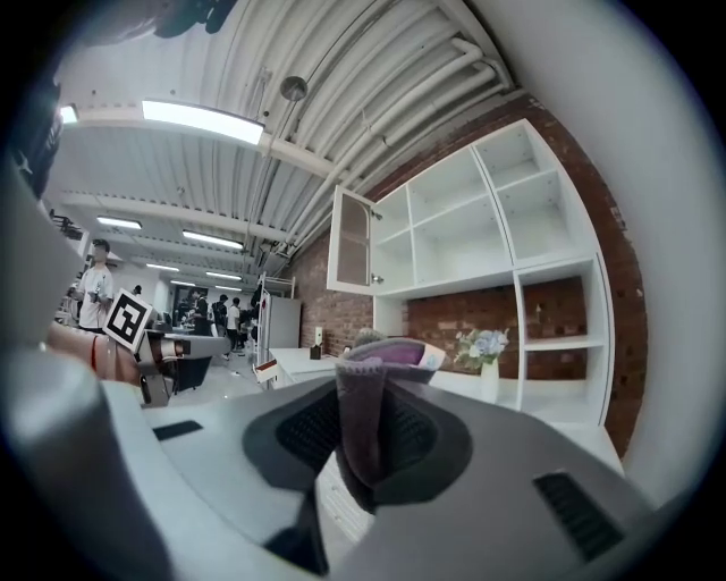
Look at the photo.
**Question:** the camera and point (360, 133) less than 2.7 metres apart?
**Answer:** Yes

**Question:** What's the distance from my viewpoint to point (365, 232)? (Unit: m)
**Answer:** 1.01 metres

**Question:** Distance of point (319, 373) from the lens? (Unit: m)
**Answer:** 1.20 metres

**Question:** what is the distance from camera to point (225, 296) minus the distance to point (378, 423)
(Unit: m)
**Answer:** 3.24 metres

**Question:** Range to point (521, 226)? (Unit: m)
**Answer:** 0.63 metres

